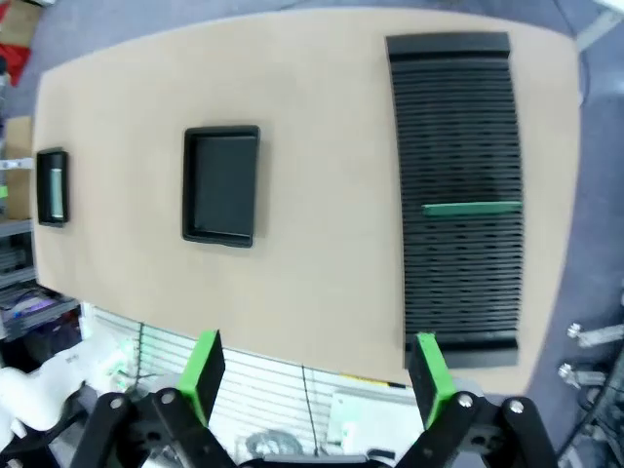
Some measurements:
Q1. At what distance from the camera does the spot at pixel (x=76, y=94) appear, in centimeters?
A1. About 63.6 cm.

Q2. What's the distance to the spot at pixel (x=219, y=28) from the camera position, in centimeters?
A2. About 52.3 cm.

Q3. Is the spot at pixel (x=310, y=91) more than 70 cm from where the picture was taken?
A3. No.

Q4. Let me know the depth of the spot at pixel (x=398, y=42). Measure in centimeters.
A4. About 42.0 cm.

